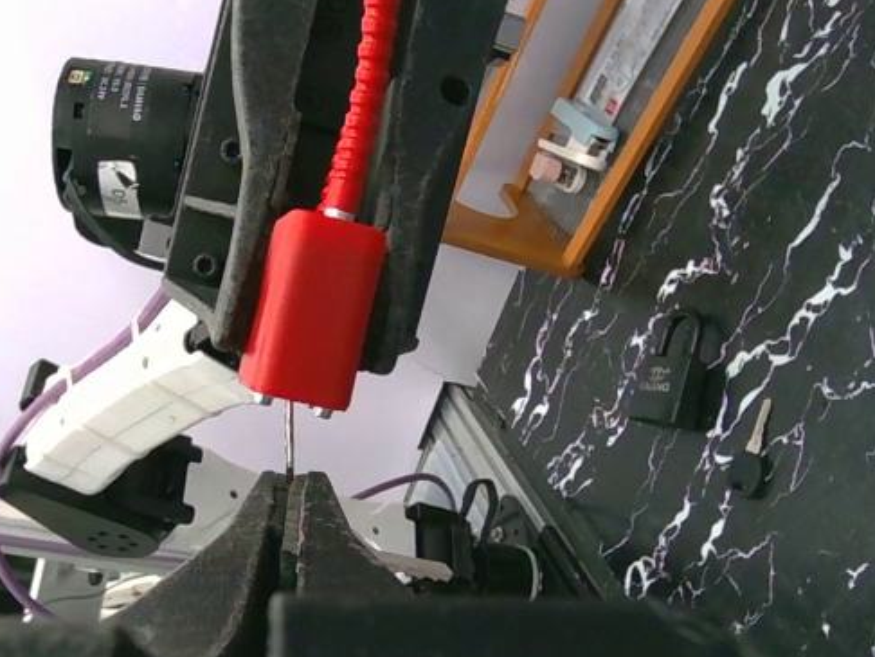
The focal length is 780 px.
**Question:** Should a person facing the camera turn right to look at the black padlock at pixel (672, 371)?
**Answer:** no

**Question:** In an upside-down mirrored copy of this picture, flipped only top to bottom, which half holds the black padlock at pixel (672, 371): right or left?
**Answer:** right

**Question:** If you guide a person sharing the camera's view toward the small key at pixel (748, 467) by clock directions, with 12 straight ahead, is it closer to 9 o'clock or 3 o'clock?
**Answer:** 3 o'clock

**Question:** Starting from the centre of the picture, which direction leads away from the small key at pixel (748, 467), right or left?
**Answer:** left

